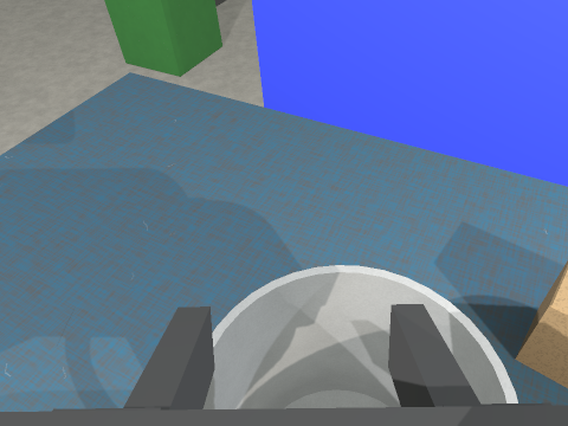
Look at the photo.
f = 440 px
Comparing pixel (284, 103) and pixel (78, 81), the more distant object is pixel (78, 81).
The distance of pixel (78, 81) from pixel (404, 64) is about 233.9 centimeters.
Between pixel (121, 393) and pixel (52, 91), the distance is 256.5 centimeters.
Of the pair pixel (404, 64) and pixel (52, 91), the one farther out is pixel (52, 91).
